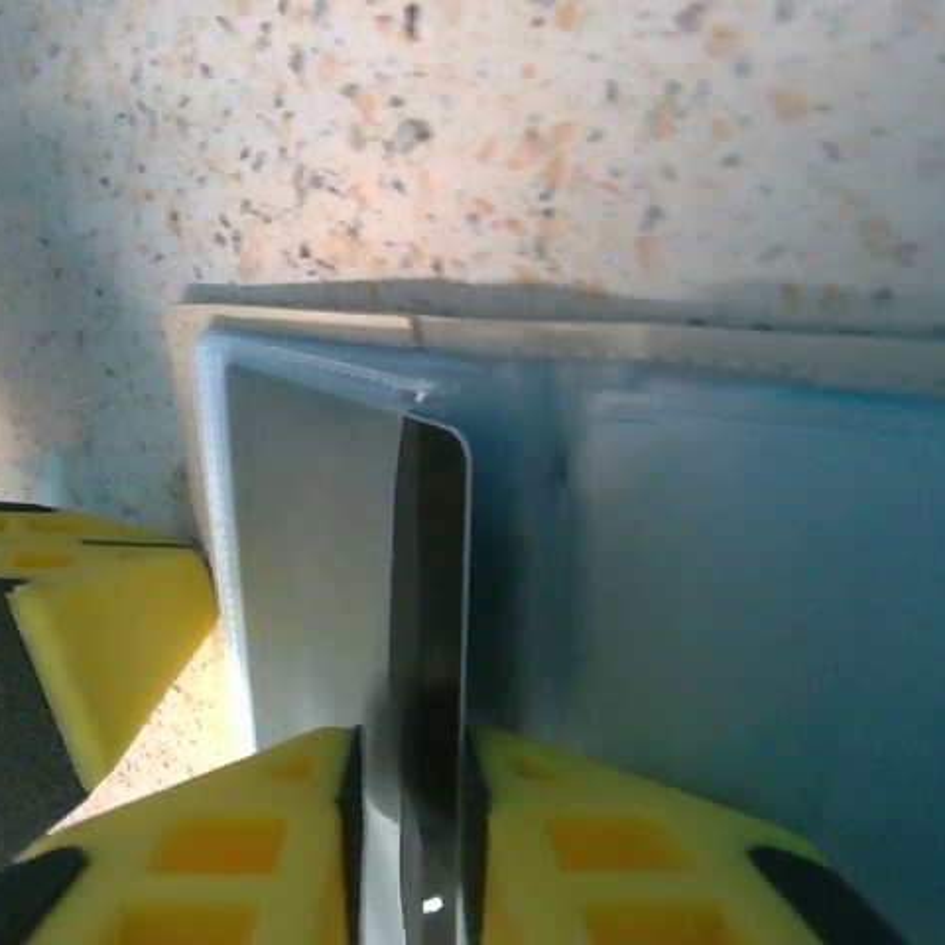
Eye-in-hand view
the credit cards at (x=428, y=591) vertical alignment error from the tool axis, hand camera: 2.1 centimeters up
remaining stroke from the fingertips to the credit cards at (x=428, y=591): 0.7 centimeters
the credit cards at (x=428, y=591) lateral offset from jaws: 0.2 centimeters right
